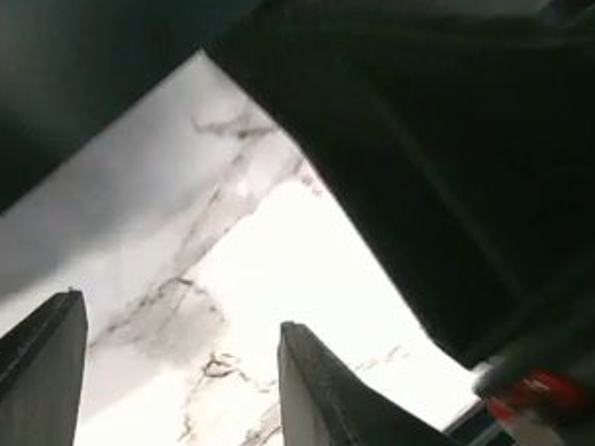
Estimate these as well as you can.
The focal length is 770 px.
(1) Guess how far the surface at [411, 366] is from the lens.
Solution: 29.2 centimeters
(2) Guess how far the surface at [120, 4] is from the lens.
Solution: 11.0 centimeters
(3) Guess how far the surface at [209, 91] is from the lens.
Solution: 16.4 centimeters
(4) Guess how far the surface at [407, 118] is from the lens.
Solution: 12.6 centimeters
